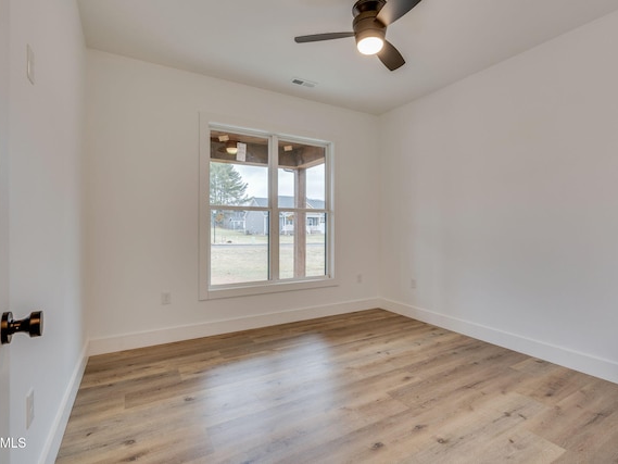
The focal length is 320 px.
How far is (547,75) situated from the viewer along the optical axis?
2635 mm

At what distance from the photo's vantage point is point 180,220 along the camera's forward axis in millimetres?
3218

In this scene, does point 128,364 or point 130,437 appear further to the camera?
point 128,364

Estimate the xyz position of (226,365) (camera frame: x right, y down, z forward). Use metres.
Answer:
(-0.68, 1.10, 2.62)

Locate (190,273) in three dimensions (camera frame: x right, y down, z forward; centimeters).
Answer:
(-121, 42, 326)

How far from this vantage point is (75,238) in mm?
2289

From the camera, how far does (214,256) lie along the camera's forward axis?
11.4ft

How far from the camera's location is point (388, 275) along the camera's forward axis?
4.33 metres

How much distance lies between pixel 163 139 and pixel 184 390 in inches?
89.4

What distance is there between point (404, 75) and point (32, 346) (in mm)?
3548

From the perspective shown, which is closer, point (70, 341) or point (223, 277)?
point (70, 341)

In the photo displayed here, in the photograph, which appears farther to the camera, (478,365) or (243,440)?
(478,365)

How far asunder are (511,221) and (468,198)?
50 cm

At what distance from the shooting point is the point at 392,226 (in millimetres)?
4256

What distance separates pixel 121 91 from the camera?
116 inches

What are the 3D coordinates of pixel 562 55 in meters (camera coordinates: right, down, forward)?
(2.08, -1.45, 2.55)

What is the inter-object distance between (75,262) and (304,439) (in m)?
1.95

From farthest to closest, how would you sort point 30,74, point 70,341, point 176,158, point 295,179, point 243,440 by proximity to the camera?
point 295,179, point 176,158, point 70,341, point 243,440, point 30,74

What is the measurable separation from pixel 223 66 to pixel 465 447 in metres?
3.54

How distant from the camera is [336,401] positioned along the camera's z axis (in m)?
2.08

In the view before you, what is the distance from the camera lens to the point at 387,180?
4.35 m

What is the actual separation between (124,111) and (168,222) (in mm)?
1086

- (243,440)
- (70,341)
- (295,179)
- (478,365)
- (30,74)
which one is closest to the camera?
(30,74)
